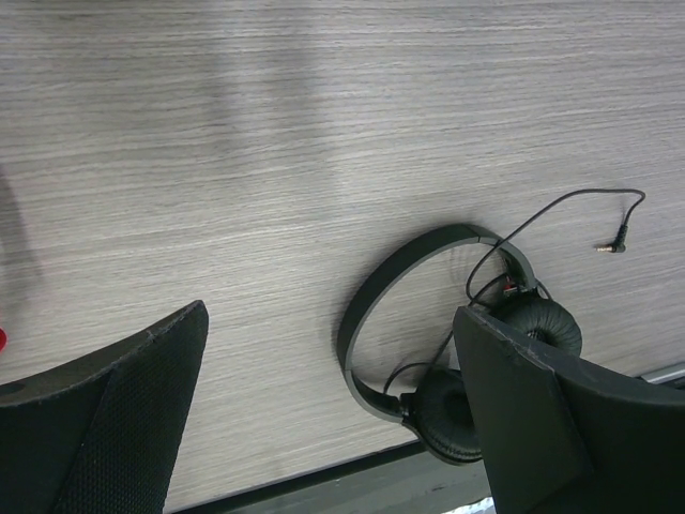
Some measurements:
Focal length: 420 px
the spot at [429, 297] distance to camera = 31 cm.
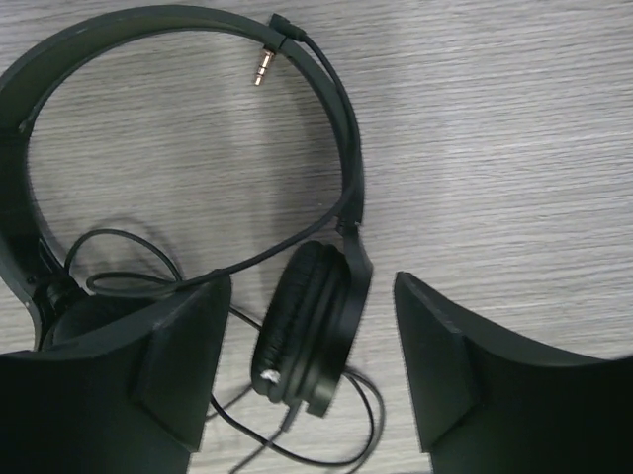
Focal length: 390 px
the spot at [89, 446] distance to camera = 6 cm.
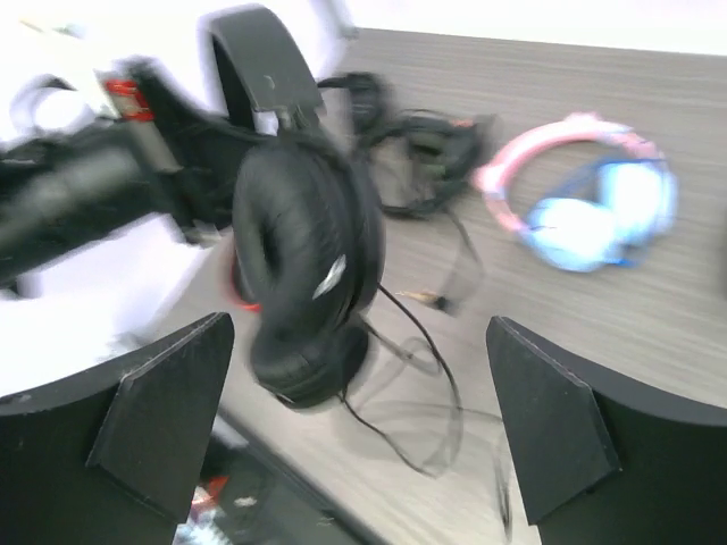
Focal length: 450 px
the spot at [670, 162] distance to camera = 52 cm.
